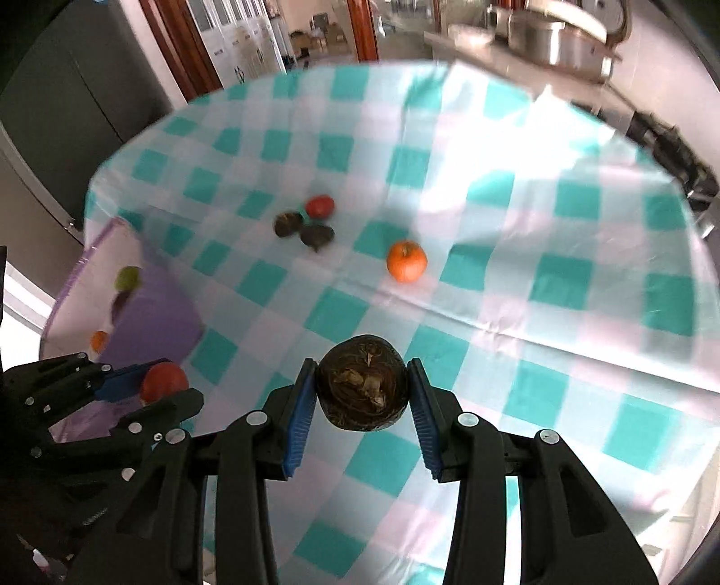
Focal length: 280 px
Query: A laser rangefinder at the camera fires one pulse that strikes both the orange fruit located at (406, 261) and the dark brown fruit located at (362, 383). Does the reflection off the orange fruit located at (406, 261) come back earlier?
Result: No.
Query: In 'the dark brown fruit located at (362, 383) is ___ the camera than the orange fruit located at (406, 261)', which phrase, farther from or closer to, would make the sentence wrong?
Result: Farther from.
